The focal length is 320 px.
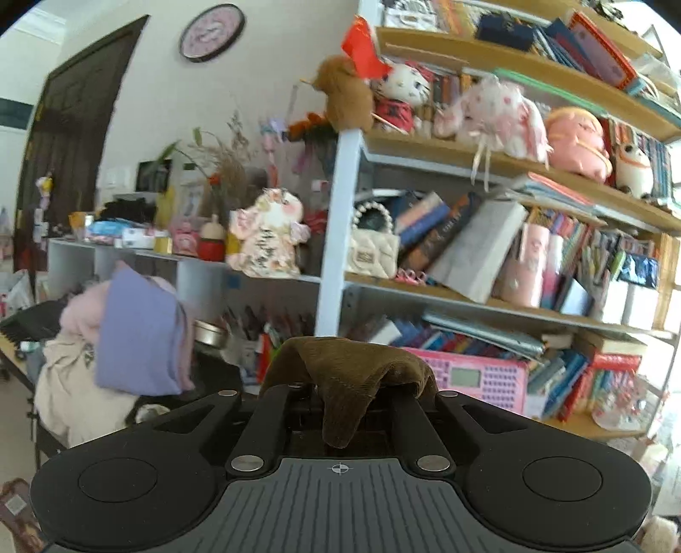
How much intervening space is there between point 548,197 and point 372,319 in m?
0.47

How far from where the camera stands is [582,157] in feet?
1.49

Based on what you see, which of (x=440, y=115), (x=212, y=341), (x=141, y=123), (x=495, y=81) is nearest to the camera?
(x=495, y=81)

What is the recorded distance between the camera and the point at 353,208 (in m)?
0.60

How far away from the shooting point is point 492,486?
0.05 m

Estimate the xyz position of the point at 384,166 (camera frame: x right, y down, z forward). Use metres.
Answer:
(0.103, -0.309, 0.722)

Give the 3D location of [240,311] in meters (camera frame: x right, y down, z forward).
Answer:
(-0.285, 0.048, 0.871)

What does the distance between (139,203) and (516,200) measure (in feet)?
3.60

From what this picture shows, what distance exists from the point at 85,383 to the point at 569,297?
3.167 ft

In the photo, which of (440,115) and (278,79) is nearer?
(440,115)

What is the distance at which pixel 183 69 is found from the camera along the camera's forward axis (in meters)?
0.93

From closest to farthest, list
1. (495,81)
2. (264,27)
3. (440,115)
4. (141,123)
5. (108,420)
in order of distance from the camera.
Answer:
(108,420)
(495,81)
(440,115)
(264,27)
(141,123)

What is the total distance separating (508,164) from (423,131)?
0.19m

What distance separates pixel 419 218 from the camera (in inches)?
24.74

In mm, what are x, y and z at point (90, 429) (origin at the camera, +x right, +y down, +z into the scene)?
(-443, 238, 394)

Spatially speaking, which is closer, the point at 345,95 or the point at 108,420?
the point at 108,420

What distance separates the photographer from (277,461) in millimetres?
61

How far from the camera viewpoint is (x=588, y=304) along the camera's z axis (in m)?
0.53

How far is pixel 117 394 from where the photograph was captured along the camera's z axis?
451 millimetres

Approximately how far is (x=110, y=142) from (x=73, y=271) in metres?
0.62

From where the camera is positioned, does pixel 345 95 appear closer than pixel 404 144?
Yes

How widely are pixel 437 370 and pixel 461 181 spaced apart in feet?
1.43

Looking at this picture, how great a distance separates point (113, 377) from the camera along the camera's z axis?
1.473ft
